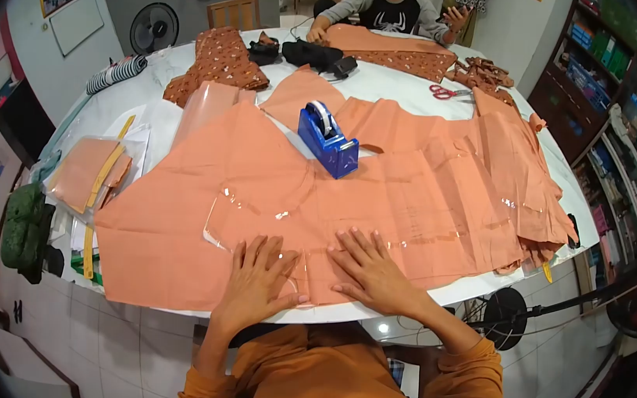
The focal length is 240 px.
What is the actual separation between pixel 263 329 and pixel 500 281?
1.763 feet

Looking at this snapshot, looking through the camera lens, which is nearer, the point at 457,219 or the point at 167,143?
the point at 457,219

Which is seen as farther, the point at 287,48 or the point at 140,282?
the point at 287,48

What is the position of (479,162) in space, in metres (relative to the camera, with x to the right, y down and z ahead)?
(0.385, -0.086, 0.477)

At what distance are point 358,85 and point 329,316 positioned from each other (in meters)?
0.625

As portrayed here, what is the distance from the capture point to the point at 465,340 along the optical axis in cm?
29.0

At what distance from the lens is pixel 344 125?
56.5cm

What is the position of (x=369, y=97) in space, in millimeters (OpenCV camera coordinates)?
(146, -288, 630)

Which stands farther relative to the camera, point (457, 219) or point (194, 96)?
point (194, 96)

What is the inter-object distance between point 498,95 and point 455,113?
32.2cm

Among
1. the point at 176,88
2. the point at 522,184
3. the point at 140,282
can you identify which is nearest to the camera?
the point at 140,282

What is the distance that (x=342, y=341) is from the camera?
468 millimetres

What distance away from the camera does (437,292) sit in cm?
35.8

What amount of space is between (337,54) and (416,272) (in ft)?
2.345

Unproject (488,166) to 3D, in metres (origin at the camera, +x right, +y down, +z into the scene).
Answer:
(0.400, -0.074, 0.459)

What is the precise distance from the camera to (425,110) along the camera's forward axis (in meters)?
0.619

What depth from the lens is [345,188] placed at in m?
0.476

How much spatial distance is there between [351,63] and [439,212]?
0.536m

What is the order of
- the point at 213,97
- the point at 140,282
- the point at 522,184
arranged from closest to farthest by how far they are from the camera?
the point at 140,282
the point at 522,184
the point at 213,97

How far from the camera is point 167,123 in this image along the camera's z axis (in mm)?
541

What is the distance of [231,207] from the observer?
1.445 feet

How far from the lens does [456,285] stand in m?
0.365

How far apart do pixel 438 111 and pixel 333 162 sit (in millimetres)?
412
